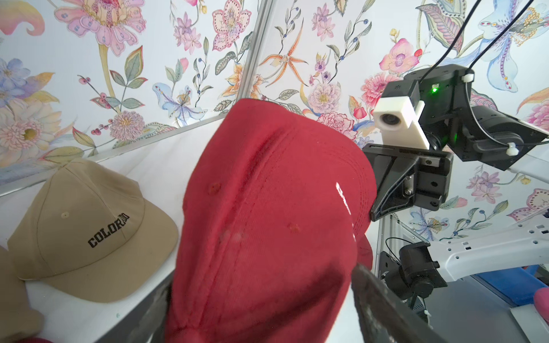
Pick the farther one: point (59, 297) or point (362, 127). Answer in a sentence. It's point (362, 127).
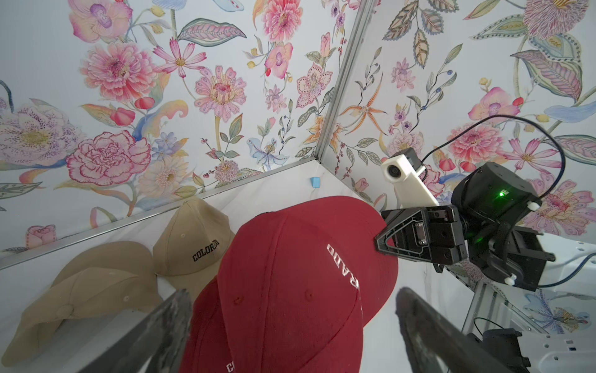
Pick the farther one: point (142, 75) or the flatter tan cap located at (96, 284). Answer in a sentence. It's point (142, 75).
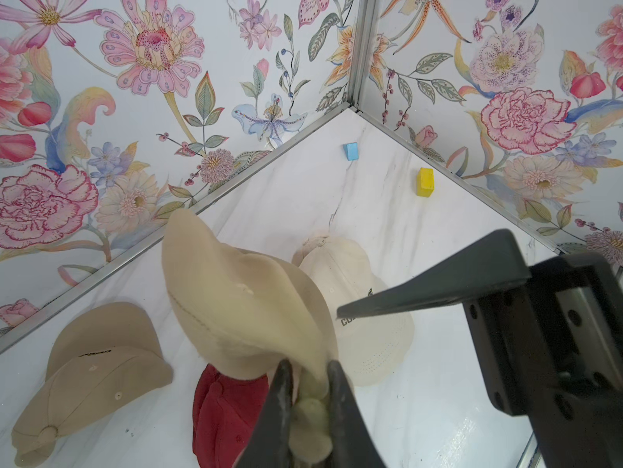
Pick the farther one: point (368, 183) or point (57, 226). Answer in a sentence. It's point (368, 183).
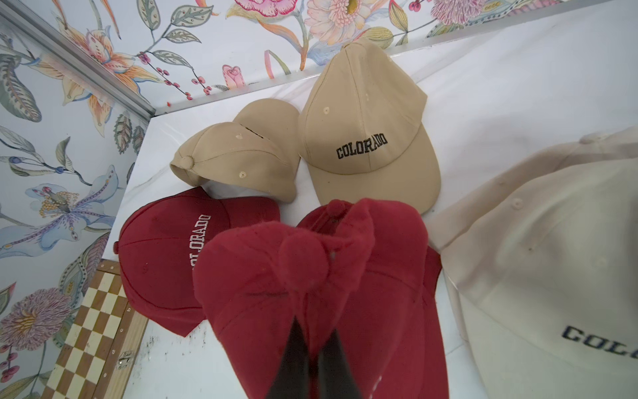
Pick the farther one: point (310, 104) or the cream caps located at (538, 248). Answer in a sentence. It's point (310, 104).
